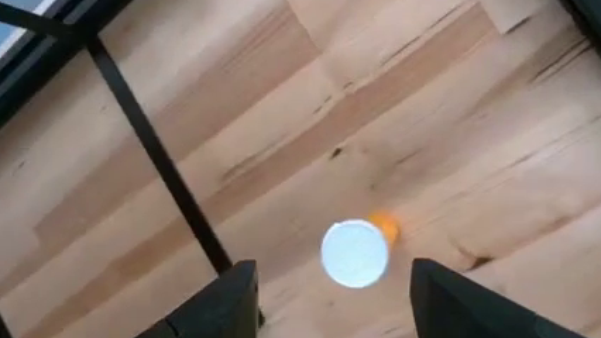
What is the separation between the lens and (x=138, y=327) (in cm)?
28.5

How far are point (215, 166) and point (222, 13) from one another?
0.088 metres

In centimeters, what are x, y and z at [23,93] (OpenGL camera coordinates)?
(-18.3, 4.9, -30.2)

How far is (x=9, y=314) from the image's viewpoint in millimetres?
319

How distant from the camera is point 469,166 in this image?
0.225 metres

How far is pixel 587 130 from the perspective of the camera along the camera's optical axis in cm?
20.8

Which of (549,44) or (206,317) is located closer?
(206,317)

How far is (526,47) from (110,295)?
279 mm

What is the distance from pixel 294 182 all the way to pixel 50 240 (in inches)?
7.11

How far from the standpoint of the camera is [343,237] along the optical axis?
7.07 inches

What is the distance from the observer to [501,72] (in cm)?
22.0

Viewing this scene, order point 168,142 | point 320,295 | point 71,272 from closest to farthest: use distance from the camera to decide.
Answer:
point 320,295
point 168,142
point 71,272

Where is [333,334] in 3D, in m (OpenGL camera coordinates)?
(0.018, -0.091, -0.246)

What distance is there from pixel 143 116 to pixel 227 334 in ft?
0.763

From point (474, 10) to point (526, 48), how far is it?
0.100 feet

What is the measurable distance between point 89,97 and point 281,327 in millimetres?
188

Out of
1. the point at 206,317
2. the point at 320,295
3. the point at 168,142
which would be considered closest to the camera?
the point at 206,317

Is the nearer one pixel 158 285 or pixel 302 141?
pixel 302 141

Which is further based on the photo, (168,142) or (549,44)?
(168,142)

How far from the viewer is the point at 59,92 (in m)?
0.301

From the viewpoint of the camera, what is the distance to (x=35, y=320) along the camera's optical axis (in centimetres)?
31.1

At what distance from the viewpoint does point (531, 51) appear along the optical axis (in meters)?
0.216

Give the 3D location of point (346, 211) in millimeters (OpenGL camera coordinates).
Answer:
(24, -23, -244)
